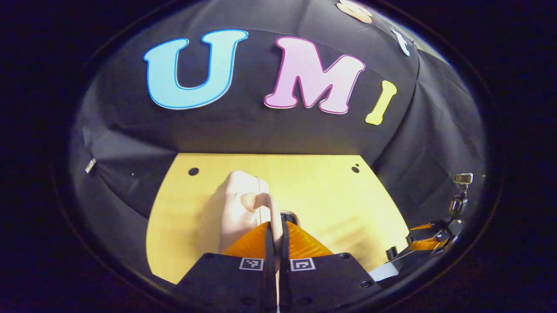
Operator: For the spot at x=331, y=218 and the spot at x=297, y=74, whose distance to the camera is larger?
Robot: That's the spot at x=331, y=218.
Operator: Tell me how far into the scene the spot at x=270, y=252 sits, measured from the camera. No need to be exact.
Robot: Roughly 8 centimeters from the viewpoint.
Operator: The spot at x=214, y=126 or the spot at x=373, y=119, which one's closer?
Robot: It's the spot at x=214, y=126.
Operator: 70 centimeters — is the spot at x=335, y=95 closer than that to the camera? Write 1 for yes and 0 for no.
Robot: 1
Operator: What's the depth of the spot at x=302, y=145 in this frame? No need to be exact.
Robot: Maybe 67 centimeters.
Operator: I'm wondering how far the spot at x=331, y=218 is from the spot at x=373, y=119. No need to be exact.
Robot: I'd say 59 centimeters.
